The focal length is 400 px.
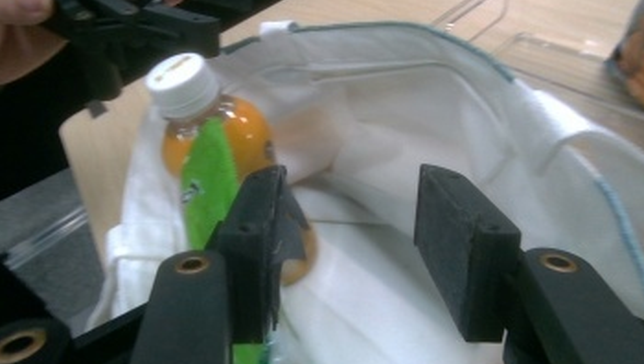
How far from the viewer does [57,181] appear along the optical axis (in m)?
1.432

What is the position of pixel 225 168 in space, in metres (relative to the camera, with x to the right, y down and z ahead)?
(-0.039, -0.006, 0.160)

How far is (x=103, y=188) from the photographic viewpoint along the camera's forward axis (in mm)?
405

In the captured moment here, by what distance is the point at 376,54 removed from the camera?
0.214 metres

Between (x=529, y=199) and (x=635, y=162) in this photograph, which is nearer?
(x=635, y=162)

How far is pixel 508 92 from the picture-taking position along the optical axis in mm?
156

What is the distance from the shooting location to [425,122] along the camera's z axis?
0.280 m

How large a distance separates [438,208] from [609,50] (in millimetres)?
386

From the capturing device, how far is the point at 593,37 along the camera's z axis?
380 millimetres

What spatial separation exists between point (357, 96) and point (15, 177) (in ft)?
4.429

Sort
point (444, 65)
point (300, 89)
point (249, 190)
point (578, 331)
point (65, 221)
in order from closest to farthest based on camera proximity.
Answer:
point (578, 331), point (249, 190), point (444, 65), point (300, 89), point (65, 221)

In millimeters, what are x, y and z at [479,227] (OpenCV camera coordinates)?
(27, 8, 69)

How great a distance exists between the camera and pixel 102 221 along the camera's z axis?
1.226ft

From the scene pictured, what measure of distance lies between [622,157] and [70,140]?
0.533 meters

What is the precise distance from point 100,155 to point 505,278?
0.469 m

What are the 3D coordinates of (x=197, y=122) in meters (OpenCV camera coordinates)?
(-0.060, -0.029, 0.191)

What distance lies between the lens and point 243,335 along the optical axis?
7.8 centimetres

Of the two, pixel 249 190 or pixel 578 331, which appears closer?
pixel 578 331

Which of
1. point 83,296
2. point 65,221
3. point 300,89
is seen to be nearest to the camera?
point 300,89

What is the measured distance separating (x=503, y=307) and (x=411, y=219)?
219 millimetres

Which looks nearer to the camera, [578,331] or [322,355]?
[578,331]

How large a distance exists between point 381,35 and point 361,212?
14.4 centimetres

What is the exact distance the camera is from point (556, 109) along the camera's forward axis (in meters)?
0.139
